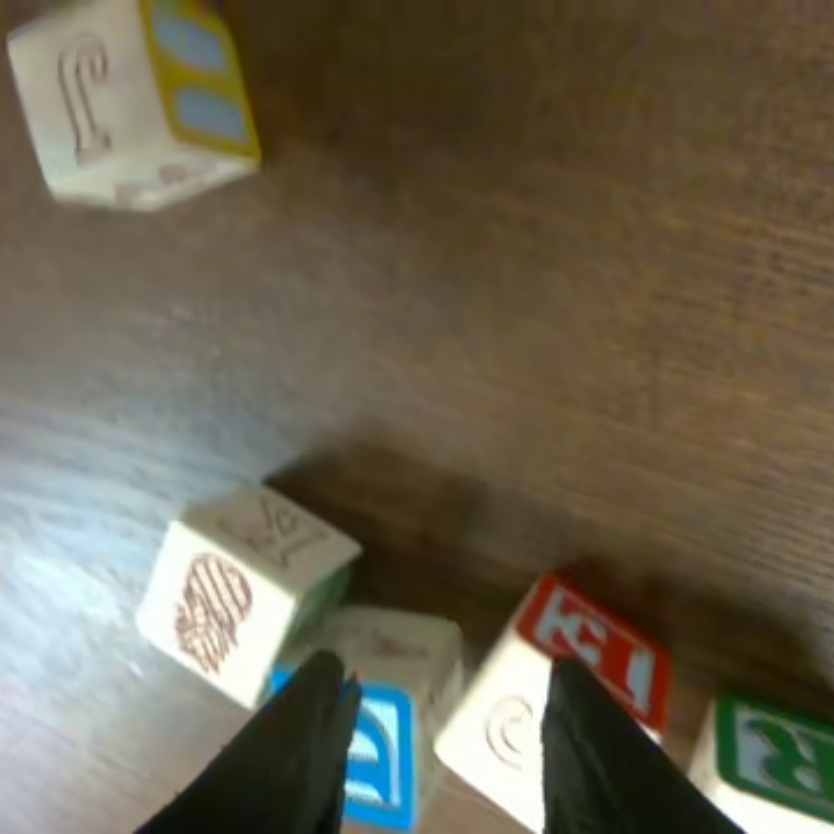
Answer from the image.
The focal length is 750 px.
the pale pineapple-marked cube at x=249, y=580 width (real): 0.033 meters
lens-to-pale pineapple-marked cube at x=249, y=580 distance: 0.144 meters
